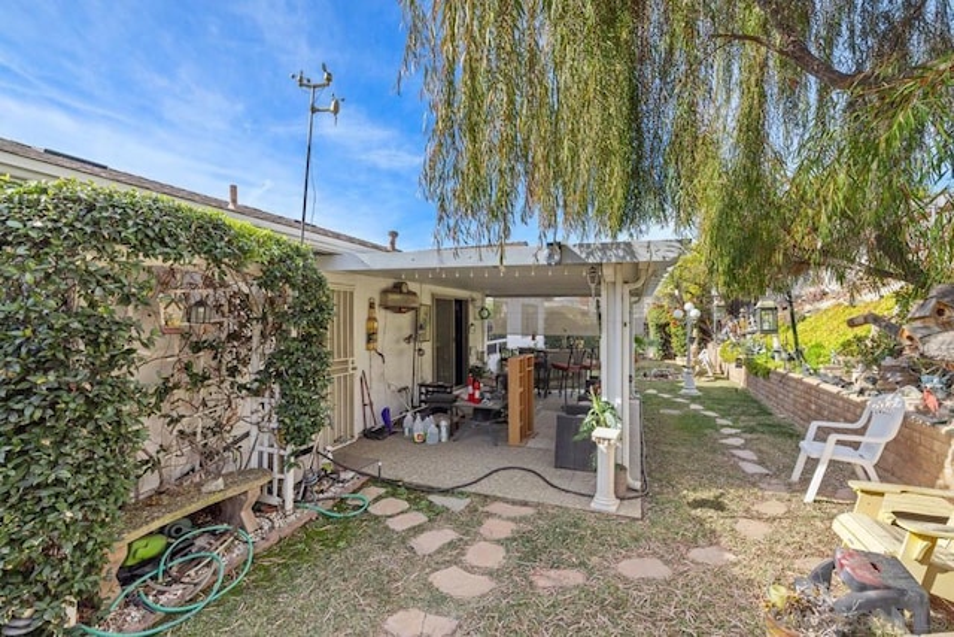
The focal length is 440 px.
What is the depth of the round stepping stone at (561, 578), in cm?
310.5
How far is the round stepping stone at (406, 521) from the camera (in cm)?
395.7
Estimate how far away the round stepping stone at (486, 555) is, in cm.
339.1
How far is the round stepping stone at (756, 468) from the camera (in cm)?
533.6
